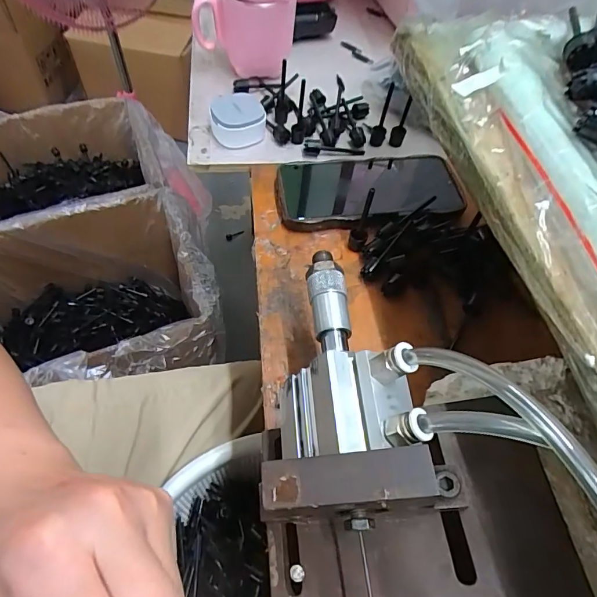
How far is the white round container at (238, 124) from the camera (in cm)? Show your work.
Opposite edges: (238, 93), (237, 150)
Actual size ≈ 6.0 cm
Size in pixels = √((238 - 237)² + (150 - 93)²) = 57 px
Focal length ≈ 410 px
Distance from the camera = focal length · actual size / size in pixels = 410 · 6.0 / 57 = 43.2 cm
